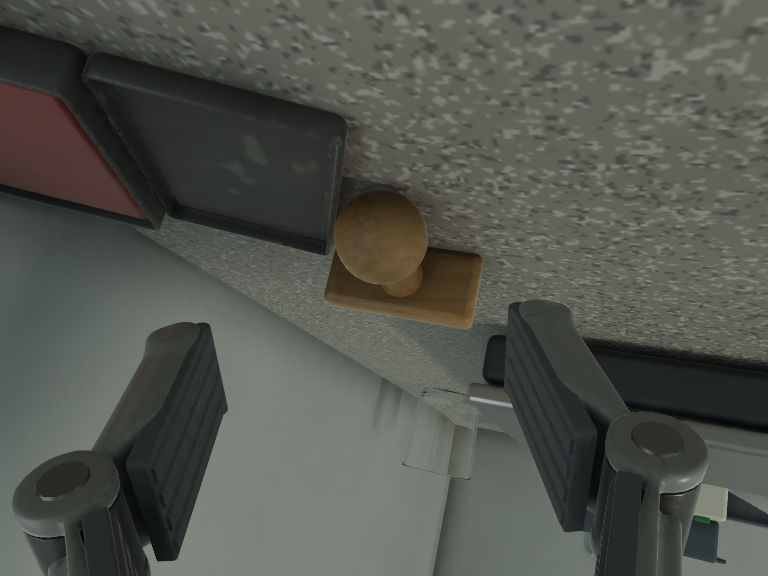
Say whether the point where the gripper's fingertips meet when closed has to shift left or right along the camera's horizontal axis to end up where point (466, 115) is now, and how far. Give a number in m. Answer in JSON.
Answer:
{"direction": "right", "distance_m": 0.025}

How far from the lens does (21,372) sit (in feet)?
0.922

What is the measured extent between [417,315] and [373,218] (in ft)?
0.212

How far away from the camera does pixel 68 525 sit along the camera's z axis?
8.8 cm

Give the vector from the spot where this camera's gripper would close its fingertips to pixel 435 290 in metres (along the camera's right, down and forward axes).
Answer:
(0.025, -0.019, 0.111)

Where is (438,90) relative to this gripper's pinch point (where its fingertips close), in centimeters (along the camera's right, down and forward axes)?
(1.7, -6.8, 1.2)

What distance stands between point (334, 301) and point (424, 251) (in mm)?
62

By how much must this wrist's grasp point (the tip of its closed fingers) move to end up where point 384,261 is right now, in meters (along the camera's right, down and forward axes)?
(0.005, -0.029, 0.060)

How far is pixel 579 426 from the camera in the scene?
10.1cm

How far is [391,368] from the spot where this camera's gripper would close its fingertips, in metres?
0.504

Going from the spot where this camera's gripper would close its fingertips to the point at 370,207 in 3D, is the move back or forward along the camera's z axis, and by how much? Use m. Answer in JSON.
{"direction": "forward", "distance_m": 0.061}

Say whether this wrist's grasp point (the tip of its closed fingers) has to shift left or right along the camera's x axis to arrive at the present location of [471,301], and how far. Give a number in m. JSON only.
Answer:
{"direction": "right", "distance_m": 0.039}

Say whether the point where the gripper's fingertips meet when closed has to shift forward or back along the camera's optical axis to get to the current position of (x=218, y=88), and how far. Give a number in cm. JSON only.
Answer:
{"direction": "forward", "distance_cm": 2.8}

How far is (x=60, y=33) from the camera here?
0.524ft

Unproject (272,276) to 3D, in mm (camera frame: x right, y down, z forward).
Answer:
(-66, -7, 364)

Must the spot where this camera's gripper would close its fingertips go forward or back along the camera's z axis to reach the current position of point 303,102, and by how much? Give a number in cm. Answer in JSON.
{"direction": "forward", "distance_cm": 3.1}

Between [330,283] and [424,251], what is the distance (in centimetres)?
6.2

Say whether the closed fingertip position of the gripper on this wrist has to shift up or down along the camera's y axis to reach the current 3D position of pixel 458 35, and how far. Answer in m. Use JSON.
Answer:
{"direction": "up", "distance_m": 0.073}

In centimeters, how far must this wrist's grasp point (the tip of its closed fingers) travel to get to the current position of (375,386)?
59.2

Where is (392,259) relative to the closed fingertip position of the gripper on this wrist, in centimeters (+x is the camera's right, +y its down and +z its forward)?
(0.7, -3.0, 6.0)
